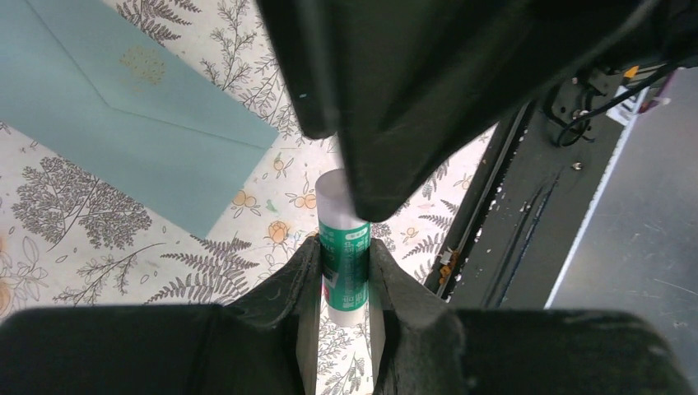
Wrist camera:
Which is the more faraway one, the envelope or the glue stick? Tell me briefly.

I'd go with the envelope.

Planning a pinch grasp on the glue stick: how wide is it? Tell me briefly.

Just about 0.7 inches.

